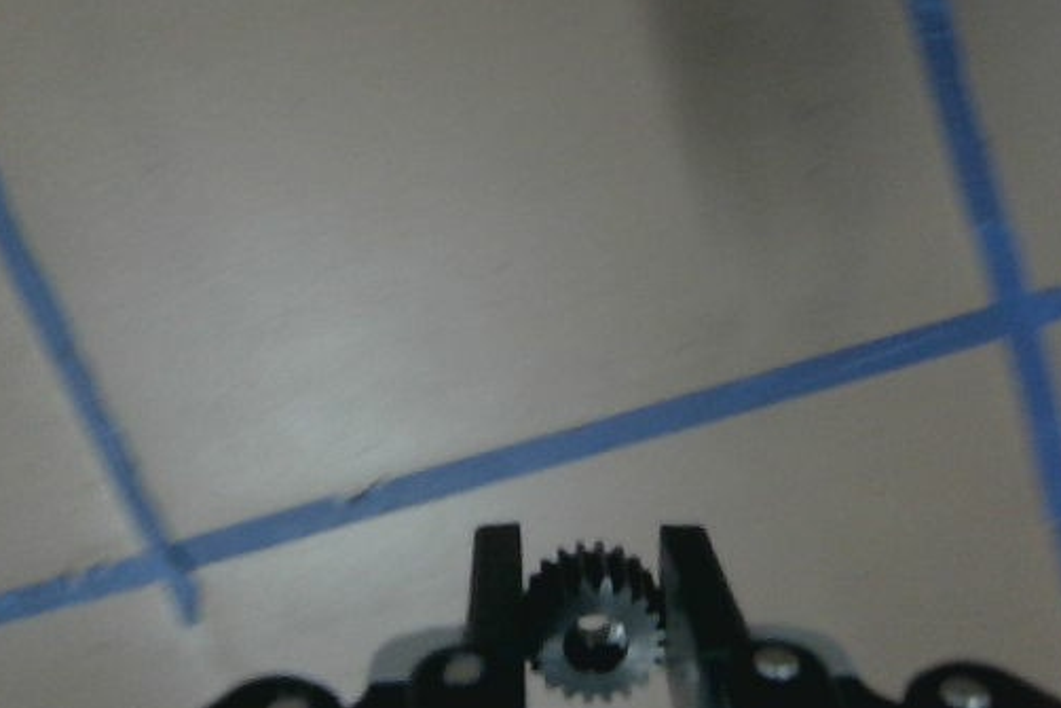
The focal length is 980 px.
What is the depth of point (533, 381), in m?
0.27
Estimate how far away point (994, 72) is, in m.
0.24
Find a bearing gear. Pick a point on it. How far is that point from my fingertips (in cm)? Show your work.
Where the fingertips would meet: at (590, 586), depth ≈ 16.0 cm
Bearing gear: at (594, 603), depth ≈ 13.8 cm
Ahead = object depth - fingertip depth = 13.8 - 16.0 = -2.2 cm
Right of the fingertips ≈ -0.1 cm
Down from the fingertips ≈ -0.6 cm
Straight-line distance = √(ahead² + right² + down²) = √((-2.2)² + (-0.1)² + (-0.6)²) = 2.3 cm
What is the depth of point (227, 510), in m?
0.28
